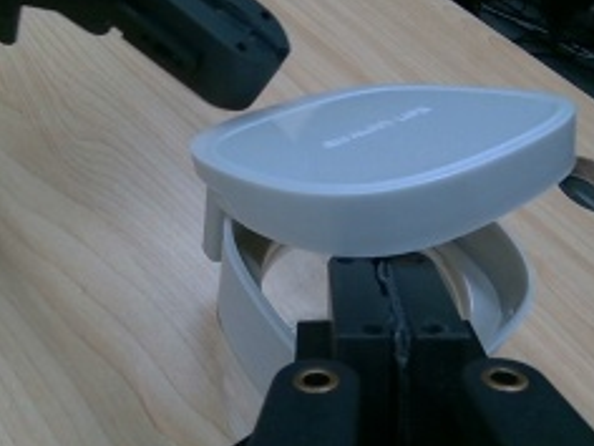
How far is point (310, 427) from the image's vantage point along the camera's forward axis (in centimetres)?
6.2

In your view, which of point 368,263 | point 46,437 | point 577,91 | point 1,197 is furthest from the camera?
point 577,91

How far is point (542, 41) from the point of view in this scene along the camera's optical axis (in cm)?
164.2

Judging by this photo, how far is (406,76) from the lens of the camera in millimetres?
373

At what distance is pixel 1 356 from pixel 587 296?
0.891 feet

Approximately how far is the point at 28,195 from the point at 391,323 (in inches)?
9.12

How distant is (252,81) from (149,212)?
0.14m

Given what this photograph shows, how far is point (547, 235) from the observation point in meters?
0.30

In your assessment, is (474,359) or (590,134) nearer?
(474,359)

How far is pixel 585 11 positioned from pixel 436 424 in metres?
1.96

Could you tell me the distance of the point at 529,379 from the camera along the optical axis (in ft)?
0.22

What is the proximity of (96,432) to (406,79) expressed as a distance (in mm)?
284

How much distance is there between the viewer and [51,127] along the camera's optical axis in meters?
0.30

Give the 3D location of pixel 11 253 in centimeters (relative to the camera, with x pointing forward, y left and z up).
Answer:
(24.4, 12.4, -1.4)

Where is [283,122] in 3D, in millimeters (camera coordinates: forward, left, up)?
(166, 4, 30)

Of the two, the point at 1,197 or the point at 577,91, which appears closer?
the point at 1,197

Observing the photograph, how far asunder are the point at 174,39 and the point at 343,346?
0.10 m

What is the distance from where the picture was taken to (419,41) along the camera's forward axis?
1.320ft

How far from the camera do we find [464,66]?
0.39 meters

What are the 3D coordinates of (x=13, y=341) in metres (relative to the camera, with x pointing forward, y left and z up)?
(0.218, 0.111, -0.047)

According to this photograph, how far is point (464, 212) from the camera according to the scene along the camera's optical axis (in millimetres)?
110

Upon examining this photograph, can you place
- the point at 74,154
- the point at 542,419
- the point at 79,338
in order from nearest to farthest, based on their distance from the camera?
1. the point at 542,419
2. the point at 79,338
3. the point at 74,154

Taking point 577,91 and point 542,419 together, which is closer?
point 542,419
